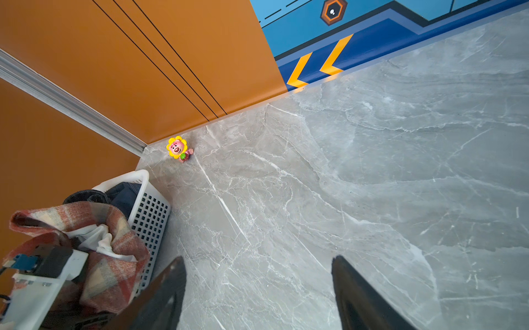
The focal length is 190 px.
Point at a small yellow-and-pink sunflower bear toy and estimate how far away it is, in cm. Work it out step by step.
Location: (177, 147)
Edge pixels: (169, 140), (189, 157)
Apparent size = √((189 - 169)² + (157 - 140)²) = 26 px
Actual size ≈ 7.0 cm
Depth = focal length × actual size / apparent size = 190 × 7.0 / 26 = 51.2 cm
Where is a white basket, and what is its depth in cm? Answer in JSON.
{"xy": [147, 220], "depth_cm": 39.1}
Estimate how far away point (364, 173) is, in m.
0.290
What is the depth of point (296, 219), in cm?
30.7
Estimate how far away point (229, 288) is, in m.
0.305
